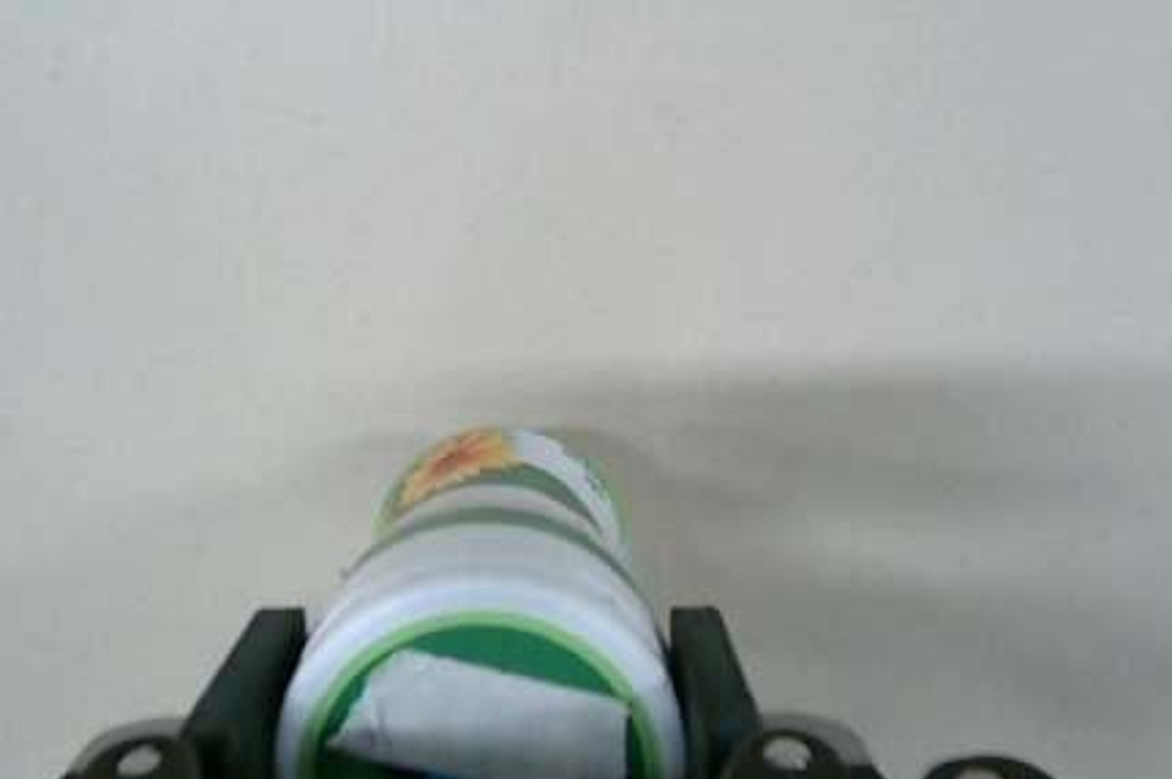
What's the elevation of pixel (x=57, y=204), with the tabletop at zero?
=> 0 centimeters
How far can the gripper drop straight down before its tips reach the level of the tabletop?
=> 9 centimeters
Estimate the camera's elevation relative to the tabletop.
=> 24 centimeters
